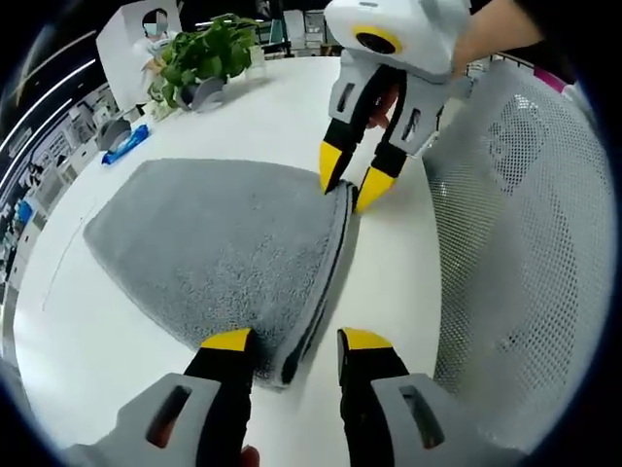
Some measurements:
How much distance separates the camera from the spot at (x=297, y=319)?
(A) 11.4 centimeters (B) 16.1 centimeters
(A)
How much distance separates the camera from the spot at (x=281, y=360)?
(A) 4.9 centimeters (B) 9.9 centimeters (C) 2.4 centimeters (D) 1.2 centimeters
(B)
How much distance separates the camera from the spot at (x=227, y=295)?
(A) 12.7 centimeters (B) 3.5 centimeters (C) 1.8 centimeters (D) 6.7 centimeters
(A)
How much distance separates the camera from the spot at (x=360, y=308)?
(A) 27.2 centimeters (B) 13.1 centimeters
(B)
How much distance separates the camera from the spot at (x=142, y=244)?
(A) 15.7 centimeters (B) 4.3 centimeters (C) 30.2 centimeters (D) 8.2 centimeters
(A)
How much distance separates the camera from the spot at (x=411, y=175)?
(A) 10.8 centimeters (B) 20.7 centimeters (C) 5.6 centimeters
(B)
